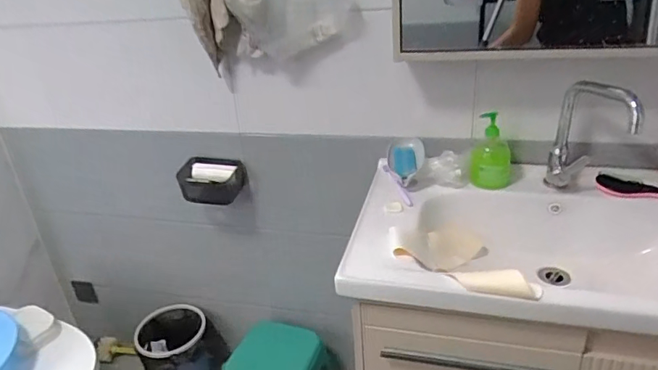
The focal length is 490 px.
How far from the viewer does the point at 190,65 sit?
113.1cm

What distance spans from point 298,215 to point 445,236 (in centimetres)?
49.1

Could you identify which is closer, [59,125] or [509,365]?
[509,365]

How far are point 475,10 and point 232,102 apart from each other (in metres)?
1.133

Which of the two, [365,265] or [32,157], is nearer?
[365,265]

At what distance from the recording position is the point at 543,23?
1550mm

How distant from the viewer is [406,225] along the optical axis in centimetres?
95.2

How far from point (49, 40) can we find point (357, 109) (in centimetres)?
78.9

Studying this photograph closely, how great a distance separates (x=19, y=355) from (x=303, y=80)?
0.917 meters

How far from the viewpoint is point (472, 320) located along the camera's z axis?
0.805 metres

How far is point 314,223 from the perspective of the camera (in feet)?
4.457

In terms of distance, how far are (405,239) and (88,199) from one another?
38.89 inches

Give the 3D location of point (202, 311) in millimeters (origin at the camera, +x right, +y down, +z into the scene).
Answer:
(-397, 397, 1543)

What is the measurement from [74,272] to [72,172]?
382 mm

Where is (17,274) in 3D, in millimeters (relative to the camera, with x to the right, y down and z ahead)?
(-965, 277, 1522)

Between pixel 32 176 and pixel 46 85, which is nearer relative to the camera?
pixel 46 85

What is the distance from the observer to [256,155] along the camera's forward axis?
48.39 inches

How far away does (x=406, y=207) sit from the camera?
3.275 feet

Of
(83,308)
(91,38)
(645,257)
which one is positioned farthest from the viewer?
(83,308)

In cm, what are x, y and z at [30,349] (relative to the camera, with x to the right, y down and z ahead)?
(-70.1, 38.5, 115.2)

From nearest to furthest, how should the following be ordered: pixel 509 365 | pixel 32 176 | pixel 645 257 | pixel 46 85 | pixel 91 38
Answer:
pixel 509 365
pixel 645 257
pixel 91 38
pixel 46 85
pixel 32 176

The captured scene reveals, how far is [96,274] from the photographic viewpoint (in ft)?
5.191

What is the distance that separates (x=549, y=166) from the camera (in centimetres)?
101.2
